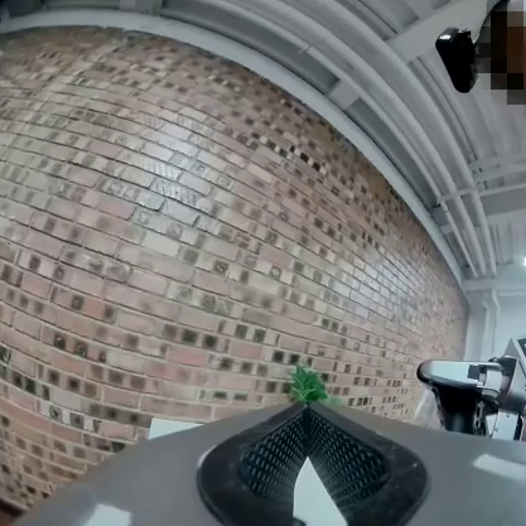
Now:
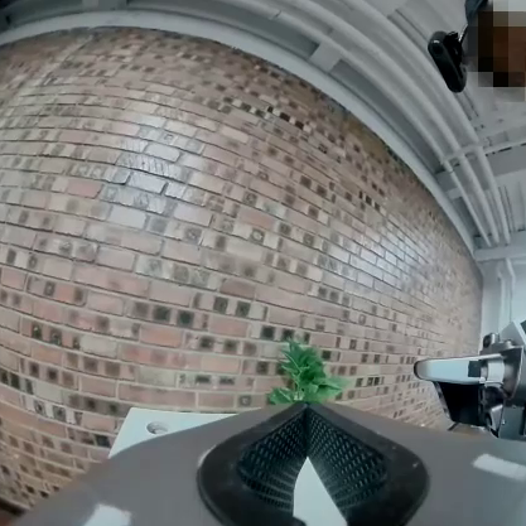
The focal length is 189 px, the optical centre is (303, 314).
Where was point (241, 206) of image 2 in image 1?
[263, 244]
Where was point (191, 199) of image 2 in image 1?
[220, 234]
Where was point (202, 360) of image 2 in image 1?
[221, 378]
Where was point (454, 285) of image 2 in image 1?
[441, 315]
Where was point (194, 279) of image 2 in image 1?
[220, 308]
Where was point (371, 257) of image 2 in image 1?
[368, 292]
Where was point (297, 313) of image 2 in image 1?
[303, 340]
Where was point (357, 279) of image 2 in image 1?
[355, 311]
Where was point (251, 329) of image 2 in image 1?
[265, 353]
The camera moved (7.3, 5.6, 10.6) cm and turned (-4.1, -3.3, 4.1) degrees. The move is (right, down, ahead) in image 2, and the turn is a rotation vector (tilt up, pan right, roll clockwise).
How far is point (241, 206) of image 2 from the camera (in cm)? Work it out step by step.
Same point in image 1: (263, 244)
Lens distortion: too large to triangulate
Depth by eye: about 55.3 cm
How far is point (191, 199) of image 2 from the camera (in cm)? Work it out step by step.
Same point in image 1: (220, 234)
Lens distortion: too large to triangulate
Depth by eye: about 47.1 cm
